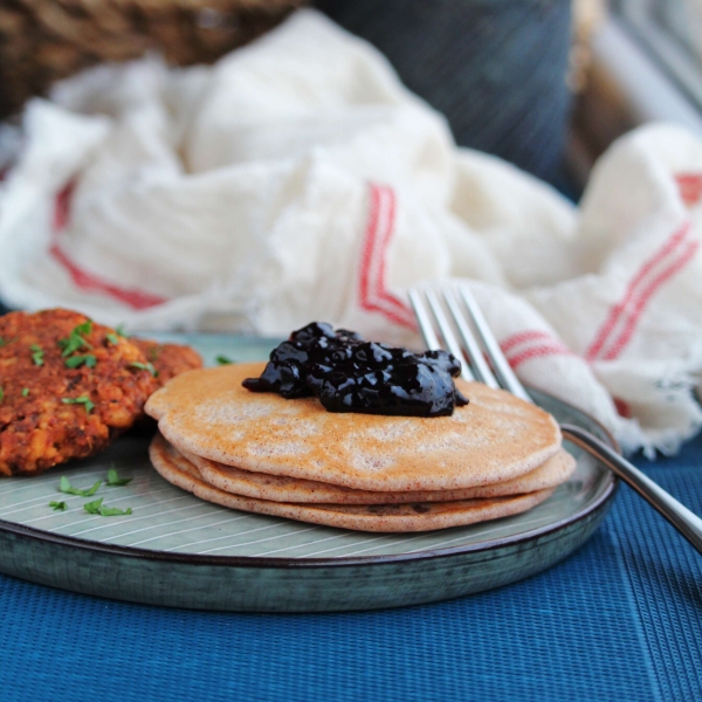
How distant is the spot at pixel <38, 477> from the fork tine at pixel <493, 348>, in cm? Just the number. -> 15.2
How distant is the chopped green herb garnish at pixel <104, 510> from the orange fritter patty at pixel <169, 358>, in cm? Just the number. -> 7.3
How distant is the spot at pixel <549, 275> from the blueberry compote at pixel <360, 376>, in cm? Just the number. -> 21.8
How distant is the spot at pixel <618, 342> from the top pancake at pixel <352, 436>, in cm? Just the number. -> 16.3
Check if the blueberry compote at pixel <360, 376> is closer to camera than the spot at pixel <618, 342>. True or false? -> true
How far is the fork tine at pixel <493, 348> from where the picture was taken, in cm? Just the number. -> 41.6
